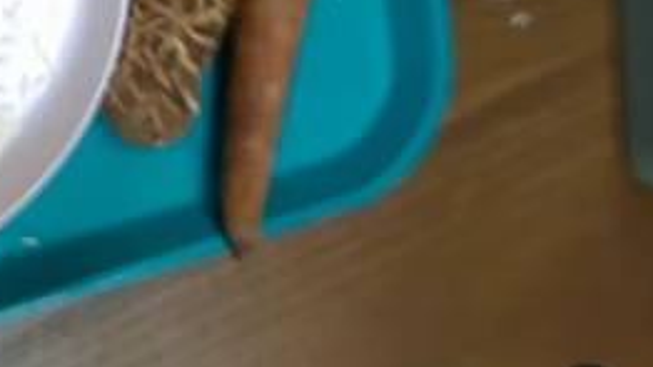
Would you say the spot at (469, 36) is behind the spot at (205, 208), depth-wise, from the camera's view? Answer yes or no.
yes
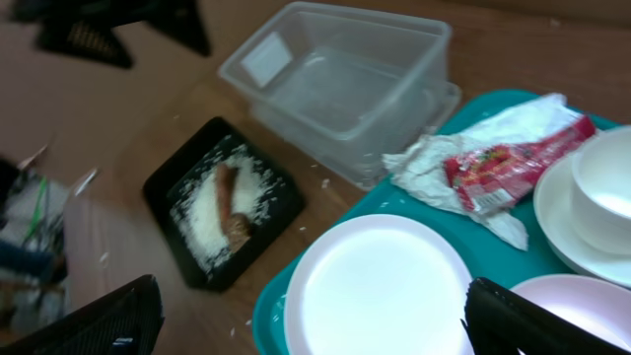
Would you say the spot at (542, 134) is behind the spot at (486, 321), depth-wise, from the camera's view? Answer yes or no.
yes
